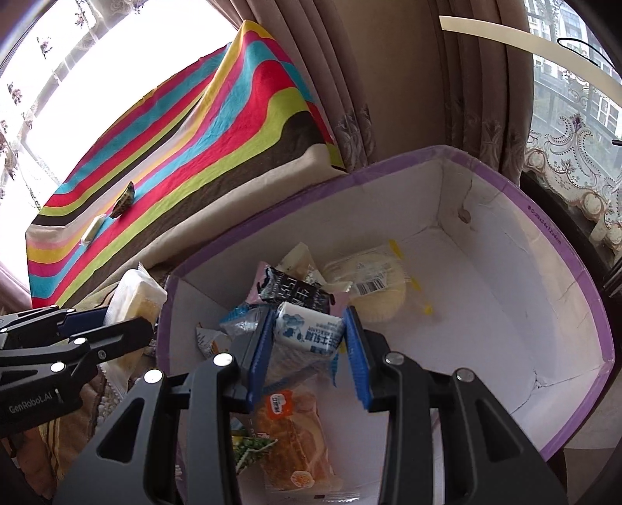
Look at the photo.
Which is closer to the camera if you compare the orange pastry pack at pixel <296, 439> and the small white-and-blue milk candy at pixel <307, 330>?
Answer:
the small white-and-blue milk candy
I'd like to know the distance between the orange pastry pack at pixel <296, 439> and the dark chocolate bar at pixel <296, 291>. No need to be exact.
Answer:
about 13 centimetres
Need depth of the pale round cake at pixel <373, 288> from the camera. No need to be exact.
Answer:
about 21 centimetres
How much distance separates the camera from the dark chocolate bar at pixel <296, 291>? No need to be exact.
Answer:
about 19 centimetres
